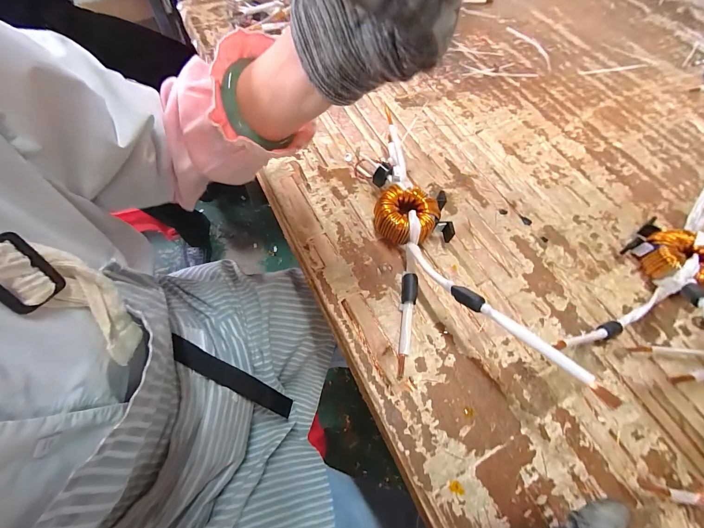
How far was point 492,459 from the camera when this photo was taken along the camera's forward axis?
26.7cm

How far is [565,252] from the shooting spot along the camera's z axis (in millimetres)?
372

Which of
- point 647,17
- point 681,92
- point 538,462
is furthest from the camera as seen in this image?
point 647,17

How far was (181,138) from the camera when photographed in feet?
0.824

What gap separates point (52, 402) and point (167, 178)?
187 mm

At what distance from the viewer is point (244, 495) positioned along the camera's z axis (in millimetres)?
355

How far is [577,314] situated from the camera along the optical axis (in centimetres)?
33.6

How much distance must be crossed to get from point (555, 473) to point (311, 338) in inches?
11.59

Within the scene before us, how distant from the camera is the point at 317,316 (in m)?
0.423

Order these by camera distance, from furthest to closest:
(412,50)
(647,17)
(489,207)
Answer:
1. (647,17)
2. (489,207)
3. (412,50)

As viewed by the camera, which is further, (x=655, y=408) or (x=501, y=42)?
(x=501, y=42)

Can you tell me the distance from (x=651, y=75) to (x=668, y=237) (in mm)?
412

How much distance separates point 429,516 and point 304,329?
245 millimetres

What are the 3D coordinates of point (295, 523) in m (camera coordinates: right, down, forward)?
(-0.071, 0.325, 0.383)

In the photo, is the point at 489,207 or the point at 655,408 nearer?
the point at 655,408

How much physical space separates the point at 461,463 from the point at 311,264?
0.778 feet

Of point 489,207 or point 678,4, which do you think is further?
point 678,4

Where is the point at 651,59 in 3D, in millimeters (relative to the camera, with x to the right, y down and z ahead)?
(567, -388, 578)

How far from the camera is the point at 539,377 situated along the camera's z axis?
0.302m

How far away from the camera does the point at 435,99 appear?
49.2 centimetres

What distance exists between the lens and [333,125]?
1.484ft

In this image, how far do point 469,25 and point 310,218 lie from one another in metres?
0.544

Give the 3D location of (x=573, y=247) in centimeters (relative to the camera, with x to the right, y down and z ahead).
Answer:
(27.3, -2.0, 37.6)
